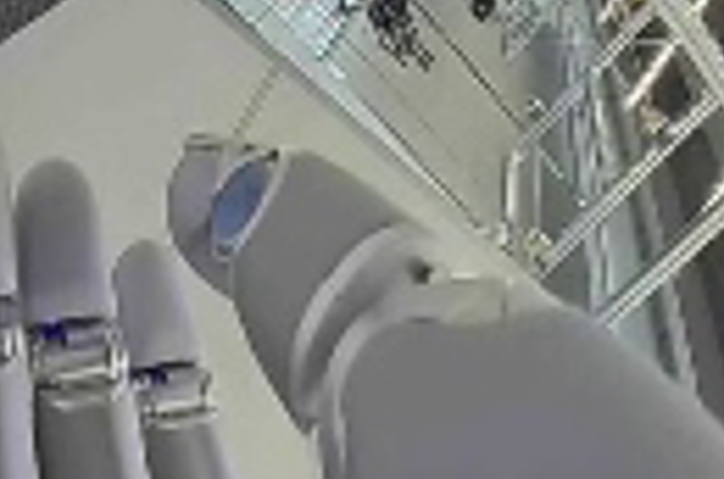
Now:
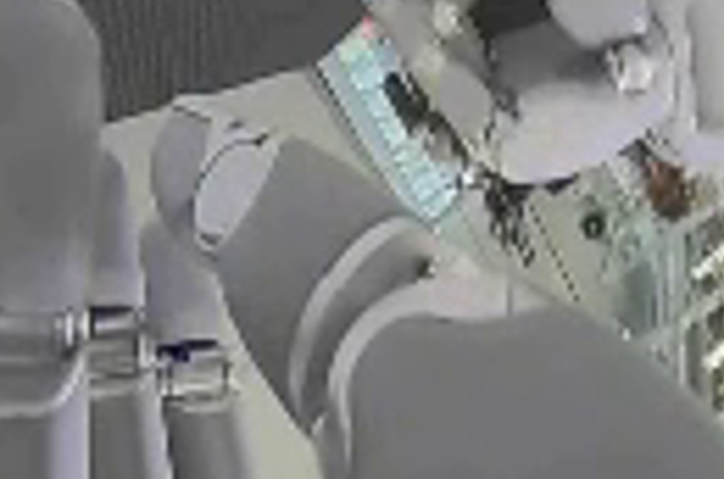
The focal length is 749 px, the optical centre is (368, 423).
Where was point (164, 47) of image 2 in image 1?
out of view
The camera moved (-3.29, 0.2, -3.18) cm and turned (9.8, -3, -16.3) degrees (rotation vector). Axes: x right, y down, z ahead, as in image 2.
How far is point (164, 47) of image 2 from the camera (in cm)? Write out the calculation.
Same point in image 1: out of view, so can't triangulate
Estimated depth ≈ 47.4 cm
